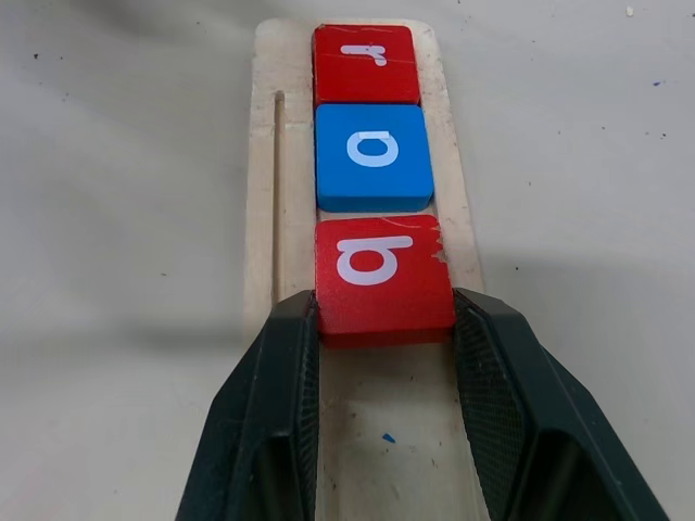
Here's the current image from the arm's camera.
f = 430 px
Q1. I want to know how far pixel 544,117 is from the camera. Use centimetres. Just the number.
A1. 14.0

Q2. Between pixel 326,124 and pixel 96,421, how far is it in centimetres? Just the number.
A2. 9.5

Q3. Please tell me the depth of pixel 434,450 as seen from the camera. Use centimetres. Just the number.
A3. 9.7

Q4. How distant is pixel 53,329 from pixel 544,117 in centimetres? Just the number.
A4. 15.8

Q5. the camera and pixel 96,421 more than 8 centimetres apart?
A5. Yes

